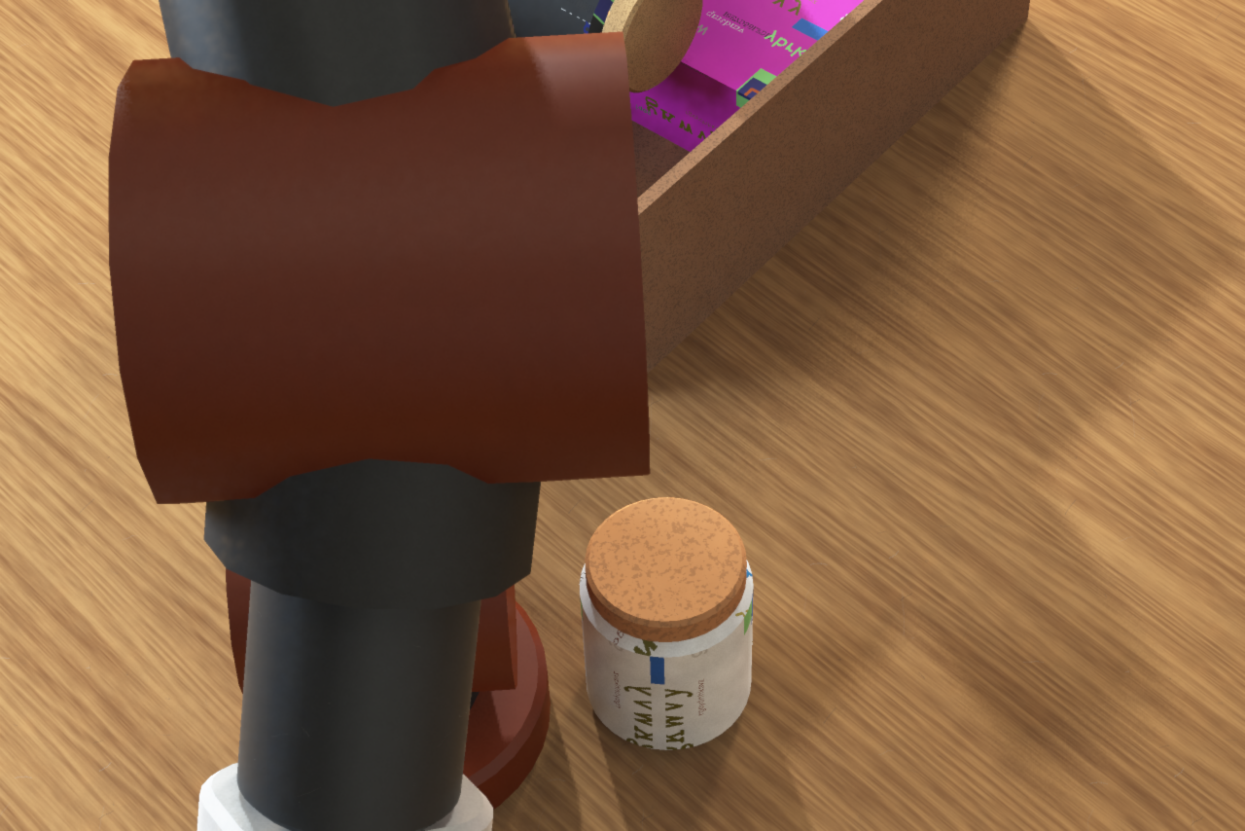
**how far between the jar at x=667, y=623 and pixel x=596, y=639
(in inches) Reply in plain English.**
Roughly 1.7 inches in a straight line.

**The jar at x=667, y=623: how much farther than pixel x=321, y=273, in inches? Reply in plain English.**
The jar at x=667, y=623 sits 20.3 inches further back.

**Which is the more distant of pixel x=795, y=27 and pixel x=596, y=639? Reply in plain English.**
It's pixel x=795, y=27.

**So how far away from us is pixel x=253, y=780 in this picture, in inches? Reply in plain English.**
Looks like 23.4 inches.

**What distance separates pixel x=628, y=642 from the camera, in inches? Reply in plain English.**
About 41.2 inches.

